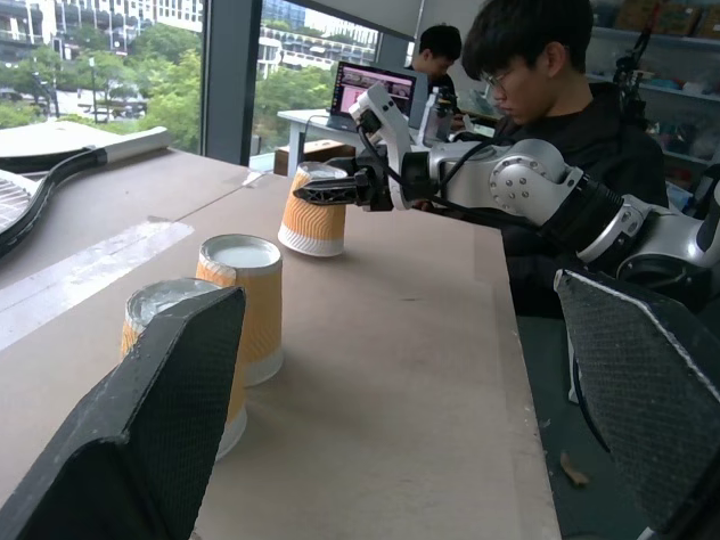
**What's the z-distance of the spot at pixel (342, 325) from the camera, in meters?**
0.390 m

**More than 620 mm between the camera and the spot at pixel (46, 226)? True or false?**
false

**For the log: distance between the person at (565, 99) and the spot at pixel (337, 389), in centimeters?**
77.6 cm

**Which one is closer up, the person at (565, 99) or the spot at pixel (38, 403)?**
the spot at pixel (38, 403)

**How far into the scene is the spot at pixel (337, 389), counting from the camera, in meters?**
0.318 m

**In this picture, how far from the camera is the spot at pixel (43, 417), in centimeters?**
24.6 cm

